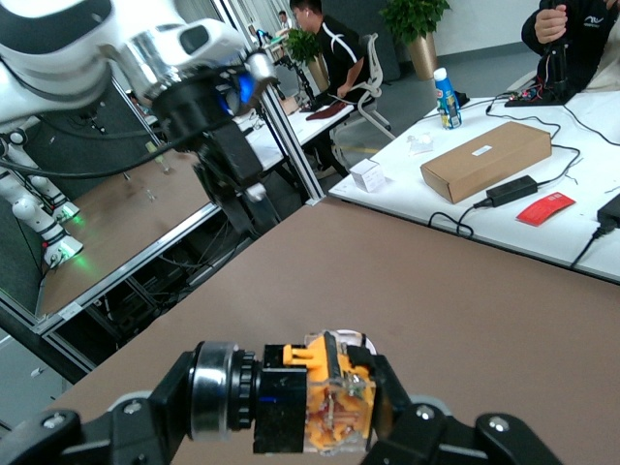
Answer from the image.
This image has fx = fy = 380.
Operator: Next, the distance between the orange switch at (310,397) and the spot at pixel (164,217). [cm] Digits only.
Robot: 199
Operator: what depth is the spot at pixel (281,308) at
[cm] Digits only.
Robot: 96
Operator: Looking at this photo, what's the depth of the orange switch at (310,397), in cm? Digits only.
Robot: 13
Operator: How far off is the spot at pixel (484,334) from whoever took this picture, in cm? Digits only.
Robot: 66
